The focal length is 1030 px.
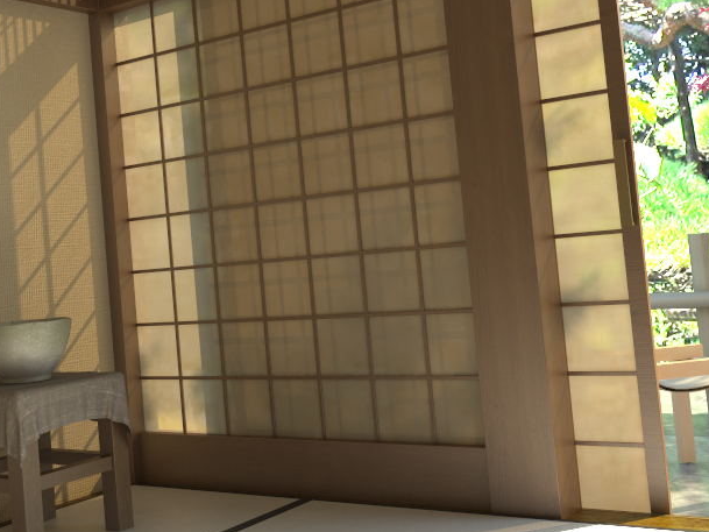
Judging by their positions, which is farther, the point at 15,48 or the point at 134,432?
the point at 134,432

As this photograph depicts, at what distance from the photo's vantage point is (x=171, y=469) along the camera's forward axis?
15.5 feet

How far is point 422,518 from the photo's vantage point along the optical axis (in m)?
3.81

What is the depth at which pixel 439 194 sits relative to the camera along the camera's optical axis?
3978 millimetres

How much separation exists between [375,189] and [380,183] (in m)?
0.03

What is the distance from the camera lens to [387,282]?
4.12 meters

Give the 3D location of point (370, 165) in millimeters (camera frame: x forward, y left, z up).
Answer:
(4128, -64, 400)

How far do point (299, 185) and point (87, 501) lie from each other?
1.65 m

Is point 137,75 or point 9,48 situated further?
point 137,75

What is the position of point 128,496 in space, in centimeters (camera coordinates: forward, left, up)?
(395, 86, -88)

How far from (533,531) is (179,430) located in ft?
6.00

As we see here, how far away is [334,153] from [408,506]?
55.7 inches

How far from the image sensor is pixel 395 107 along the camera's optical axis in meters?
4.05

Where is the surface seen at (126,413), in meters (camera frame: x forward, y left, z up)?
(3.91, 0.87, -0.56)

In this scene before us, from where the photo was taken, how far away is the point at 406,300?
4.08m

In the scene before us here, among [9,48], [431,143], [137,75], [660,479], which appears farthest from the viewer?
[137,75]

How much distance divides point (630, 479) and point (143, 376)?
223 cm

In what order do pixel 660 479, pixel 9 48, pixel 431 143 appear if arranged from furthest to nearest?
pixel 9 48 > pixel 431 143 > pixel 660 479

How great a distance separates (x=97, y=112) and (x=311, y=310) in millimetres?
1462

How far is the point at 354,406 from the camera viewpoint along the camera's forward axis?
4.24m

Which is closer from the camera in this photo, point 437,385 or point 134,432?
point 437,385

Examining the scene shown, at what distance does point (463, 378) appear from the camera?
3.96 meters

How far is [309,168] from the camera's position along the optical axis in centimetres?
429
